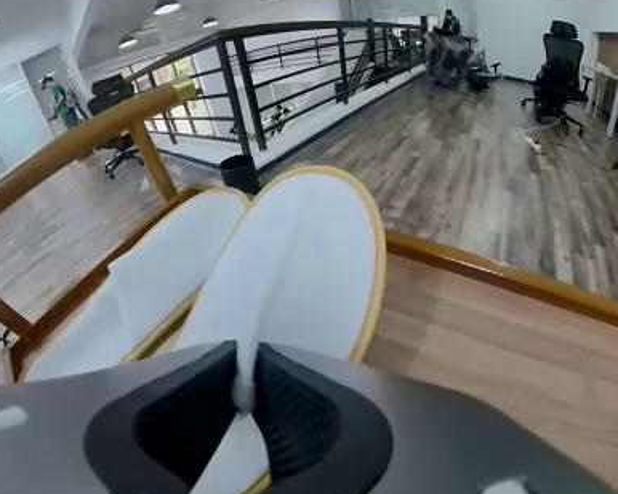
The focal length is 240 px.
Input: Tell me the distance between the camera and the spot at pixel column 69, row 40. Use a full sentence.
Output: The spot at pixel column 69, row 40 lies at roughly 2.04 meters from the camera.
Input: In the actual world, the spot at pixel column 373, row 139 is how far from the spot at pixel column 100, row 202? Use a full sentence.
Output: Measured point to point, the spot at pixel column 373, row 139 and the spot at pixel column 100, row 202 are 2.56 meters apart.
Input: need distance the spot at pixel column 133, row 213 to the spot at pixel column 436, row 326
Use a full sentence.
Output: Measured point to point, the spot at pixel column 133, row 213 and the spot at pixel column 436, row 326 are 1.98 meters apart.
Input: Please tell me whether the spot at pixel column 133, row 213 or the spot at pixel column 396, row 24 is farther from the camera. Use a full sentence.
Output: Seen from the camera, of the spot at pixel column 133, row 213 and the spot at pixel column 396, row 24 the further one is the spot at pixel column 396, row 24.
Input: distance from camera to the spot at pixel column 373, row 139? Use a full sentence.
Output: The distance between the lens and the spot at pixel column 373, row 139 is 1.96 meters.
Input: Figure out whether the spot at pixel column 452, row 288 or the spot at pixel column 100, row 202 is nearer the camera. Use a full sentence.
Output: Between the spot at pixel column 100, row 202 and the spot at pixel column 452, row 288, the lens is nearest to the spot at pixel column 452, row 288.
